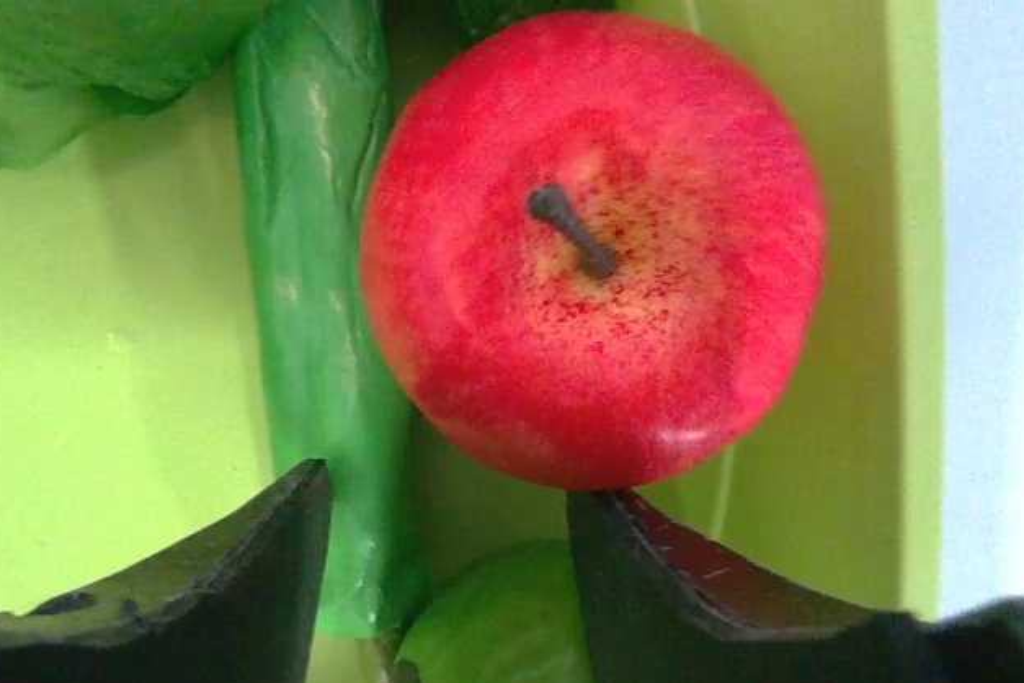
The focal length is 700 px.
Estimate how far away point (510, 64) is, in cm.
10.2
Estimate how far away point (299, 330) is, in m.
0.14
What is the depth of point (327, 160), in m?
0.14
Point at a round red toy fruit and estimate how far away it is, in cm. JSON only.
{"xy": [596, 216], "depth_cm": 10.0}
